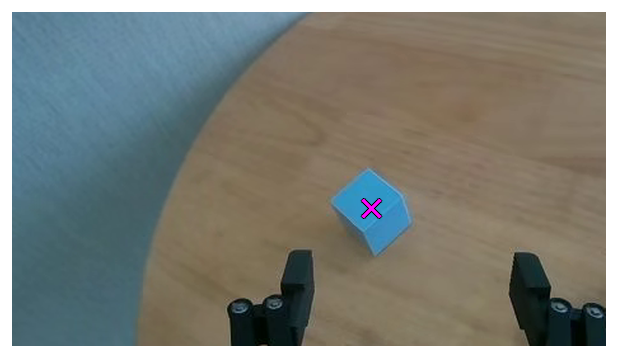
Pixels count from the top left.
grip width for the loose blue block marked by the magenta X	0.042 meters
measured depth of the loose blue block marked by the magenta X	0.274 meters
